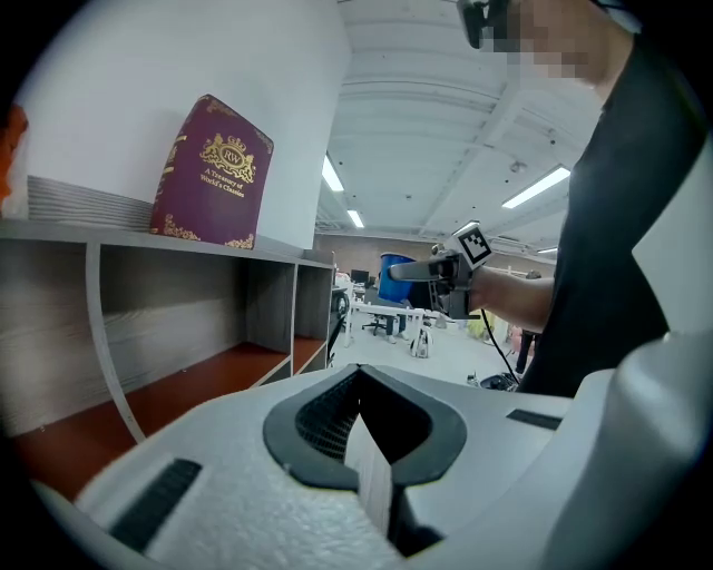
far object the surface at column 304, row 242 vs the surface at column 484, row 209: The surface at column 484, row 209.
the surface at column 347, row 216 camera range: 4.5 m.
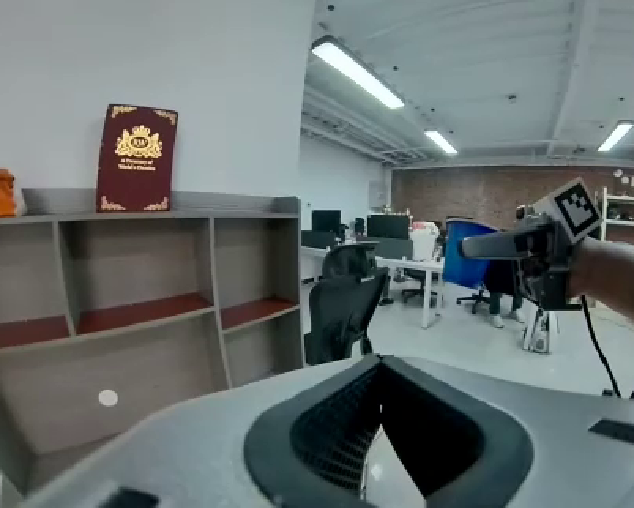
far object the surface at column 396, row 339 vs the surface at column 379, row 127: The surface at column 379, row 127.
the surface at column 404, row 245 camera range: 2.6 m.
